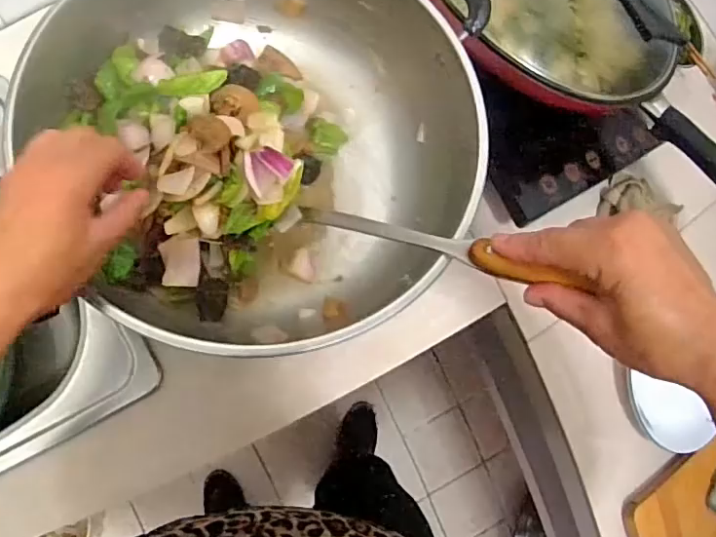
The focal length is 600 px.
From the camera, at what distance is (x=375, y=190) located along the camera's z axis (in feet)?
1.692

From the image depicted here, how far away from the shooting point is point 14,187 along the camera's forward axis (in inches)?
11.14

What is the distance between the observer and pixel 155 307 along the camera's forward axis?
445 mm

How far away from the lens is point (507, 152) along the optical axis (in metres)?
0.600

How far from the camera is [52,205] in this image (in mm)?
278

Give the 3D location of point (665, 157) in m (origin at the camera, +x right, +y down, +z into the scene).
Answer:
(0.421, -0.143, 0.711)

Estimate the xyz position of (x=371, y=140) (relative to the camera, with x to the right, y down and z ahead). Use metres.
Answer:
(0.015, -0.111, 0.523)

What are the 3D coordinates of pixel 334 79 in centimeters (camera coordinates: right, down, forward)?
(-1.5, -17.3, 53.7)

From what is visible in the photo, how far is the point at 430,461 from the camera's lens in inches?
54.31

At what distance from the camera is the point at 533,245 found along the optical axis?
33.8 centimetres

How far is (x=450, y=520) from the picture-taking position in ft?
4.361

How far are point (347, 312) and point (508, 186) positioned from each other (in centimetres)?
23.9

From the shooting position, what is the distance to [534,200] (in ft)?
1.925
